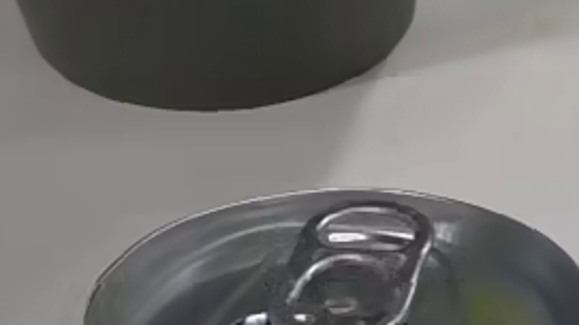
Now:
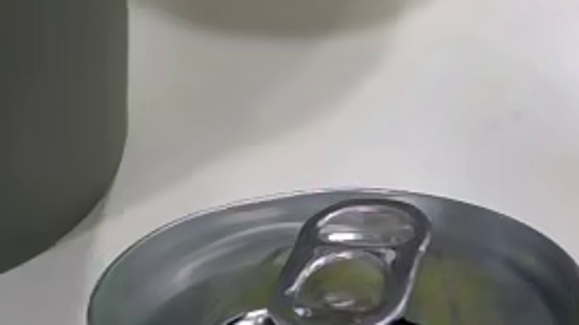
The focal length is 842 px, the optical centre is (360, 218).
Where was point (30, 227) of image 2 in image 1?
[312, 54]
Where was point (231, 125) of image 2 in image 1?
[522, 25]
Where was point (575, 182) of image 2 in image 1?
out of view
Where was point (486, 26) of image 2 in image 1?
out of view
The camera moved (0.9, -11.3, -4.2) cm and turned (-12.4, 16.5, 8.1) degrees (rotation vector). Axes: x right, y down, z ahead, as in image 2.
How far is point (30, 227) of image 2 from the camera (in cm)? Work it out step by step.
Same point in image 1: (312, 54)
Lens distortion: small
Corrected for the turn = (312, 54) rotated by (12.4, -16.5, -8.1) degrees = (3, -137)
Parallax in y = -137 - 227 = -364 px
Pixels from centre = -137 - 218 = -355 px
Depth = (focal length * move down - pixels from centre * move ahead) / parallax = (842 * (-11.3) - (-355) * (-4.2)) / (-364) = (-9514.6 - 1491) / (-364) = -11005.6 / (-364) = 30.2 cm
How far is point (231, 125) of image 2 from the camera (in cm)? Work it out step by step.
Same point in image 1: (522, 25)
Lens distortion: small
Corrected for the turn = (522, 25) rotated by (12.4, -16.5, -8.1) degrees = (236, -183)
Parallax in y = -183 - 125 = -308 px
Pixels from centre = -183 - 218 = -401 px
Depth = (focal length * move down - pixels from centre * move ahead) / parallax = (842 * (-11.3) - (-401) * (-4.2)) / (-308) = (-9514.6 - 1684.2) / (-308) = -11198.8 / (-308) = 36.4 cm
